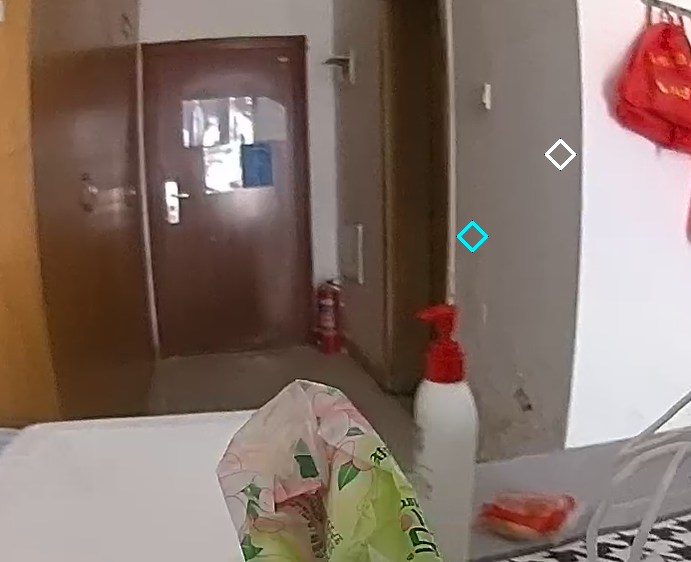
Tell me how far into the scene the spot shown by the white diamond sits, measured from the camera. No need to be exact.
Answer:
5 ft.
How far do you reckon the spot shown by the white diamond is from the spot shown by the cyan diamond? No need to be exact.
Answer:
2 ft.
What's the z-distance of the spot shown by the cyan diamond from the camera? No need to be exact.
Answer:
7 ft.
